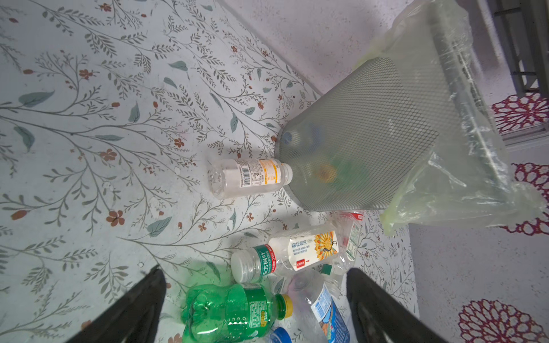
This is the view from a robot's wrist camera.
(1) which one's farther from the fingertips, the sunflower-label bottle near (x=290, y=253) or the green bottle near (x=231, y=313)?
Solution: The sunflower-label bottle
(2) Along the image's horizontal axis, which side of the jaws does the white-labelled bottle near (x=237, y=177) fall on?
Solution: Left
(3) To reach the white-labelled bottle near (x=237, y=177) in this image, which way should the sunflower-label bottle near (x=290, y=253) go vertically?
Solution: Up
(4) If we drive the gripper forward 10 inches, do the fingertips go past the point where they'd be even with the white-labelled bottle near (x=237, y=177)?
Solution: Yep
